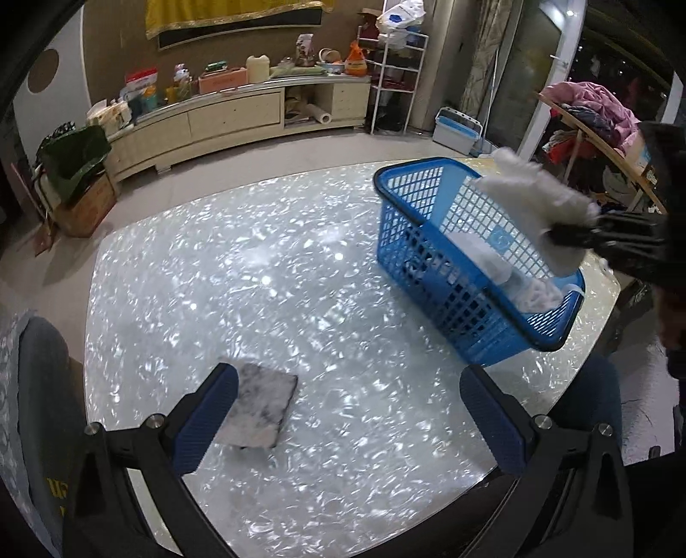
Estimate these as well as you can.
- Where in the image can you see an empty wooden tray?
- empty wooden tray not found
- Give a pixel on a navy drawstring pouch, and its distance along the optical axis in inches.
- navy drawstring pouch not found
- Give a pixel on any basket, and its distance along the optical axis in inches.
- (433, 275), 10.5 inches
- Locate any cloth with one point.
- (536, 202)
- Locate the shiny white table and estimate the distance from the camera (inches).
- (257, 279), 13.2 inches
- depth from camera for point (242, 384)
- 9.5 inches
